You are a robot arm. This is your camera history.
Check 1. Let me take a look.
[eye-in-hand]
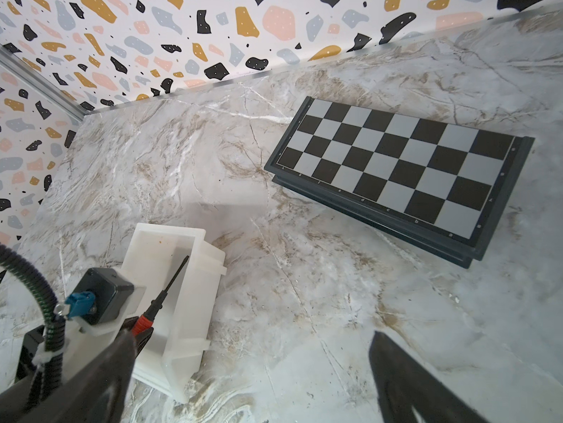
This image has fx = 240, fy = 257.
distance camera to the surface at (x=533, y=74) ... 31.5 cm
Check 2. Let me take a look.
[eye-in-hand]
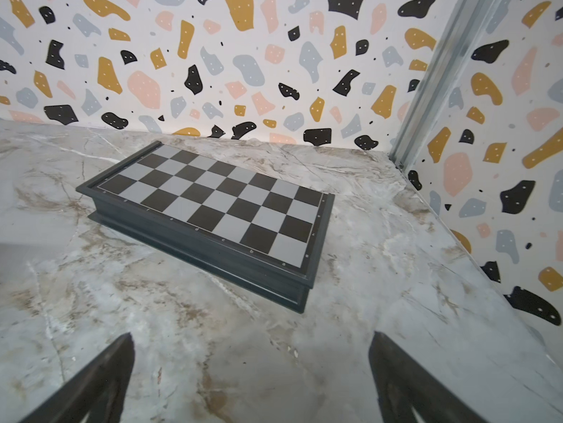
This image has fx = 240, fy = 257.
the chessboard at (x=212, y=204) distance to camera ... 23.7 cm
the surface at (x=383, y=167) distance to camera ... 43.3 cm
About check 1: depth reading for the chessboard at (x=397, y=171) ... 28.1 cm
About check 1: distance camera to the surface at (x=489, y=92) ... 32.3 cm
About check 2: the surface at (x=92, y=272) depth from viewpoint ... 19.8 cm
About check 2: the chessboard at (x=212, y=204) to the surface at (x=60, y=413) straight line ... 19.2 cm
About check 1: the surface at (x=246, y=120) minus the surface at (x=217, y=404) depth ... 16.0 cm
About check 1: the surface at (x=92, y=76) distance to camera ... 57.3 cm
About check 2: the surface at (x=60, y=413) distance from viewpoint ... 5.3 cm
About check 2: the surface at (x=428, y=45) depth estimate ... 41.8 cm
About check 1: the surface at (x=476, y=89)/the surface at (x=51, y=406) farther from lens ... The surface at (x=476, y=89)
